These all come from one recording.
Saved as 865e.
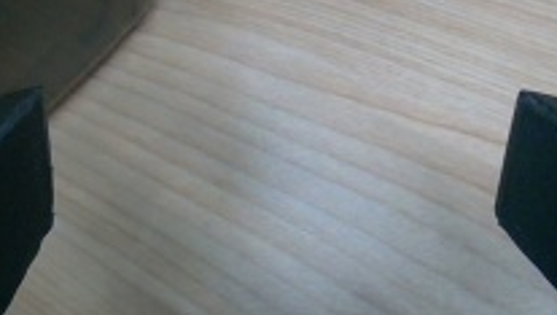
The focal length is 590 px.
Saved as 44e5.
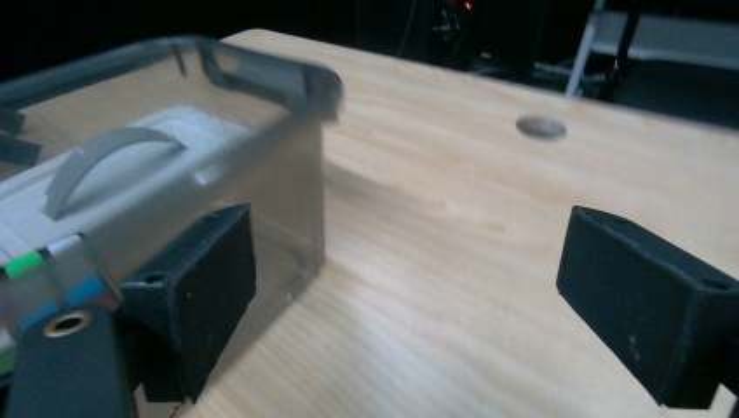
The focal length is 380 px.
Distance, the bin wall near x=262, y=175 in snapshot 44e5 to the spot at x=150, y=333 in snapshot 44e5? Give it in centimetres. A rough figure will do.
12 cm.
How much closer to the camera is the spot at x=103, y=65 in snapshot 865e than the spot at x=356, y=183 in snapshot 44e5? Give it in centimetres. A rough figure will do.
17 cm.
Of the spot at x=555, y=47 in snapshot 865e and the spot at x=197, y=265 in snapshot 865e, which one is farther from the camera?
The spot at x=555, y=47 in snapshot 865e.
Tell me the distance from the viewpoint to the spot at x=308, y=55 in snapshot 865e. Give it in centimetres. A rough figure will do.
17 cm.
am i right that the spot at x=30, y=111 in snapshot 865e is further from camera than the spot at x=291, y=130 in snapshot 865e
No.
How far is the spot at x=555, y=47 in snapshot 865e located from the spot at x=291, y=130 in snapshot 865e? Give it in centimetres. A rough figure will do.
8 cm.
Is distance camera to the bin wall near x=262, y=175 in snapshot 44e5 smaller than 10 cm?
No.
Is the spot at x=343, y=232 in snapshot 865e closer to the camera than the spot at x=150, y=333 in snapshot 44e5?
No.
